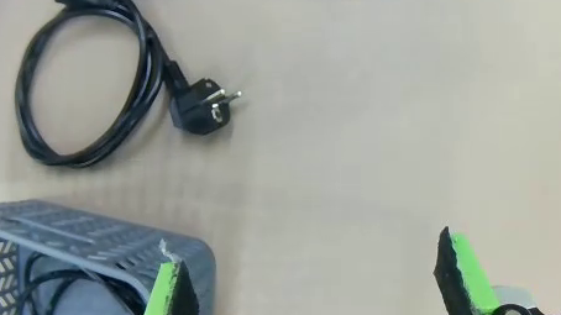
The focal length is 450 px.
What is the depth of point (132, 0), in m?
0.336
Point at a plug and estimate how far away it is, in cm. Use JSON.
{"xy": [199, 104], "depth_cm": 30.2}
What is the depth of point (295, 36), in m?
0.326
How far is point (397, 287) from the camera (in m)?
0.322
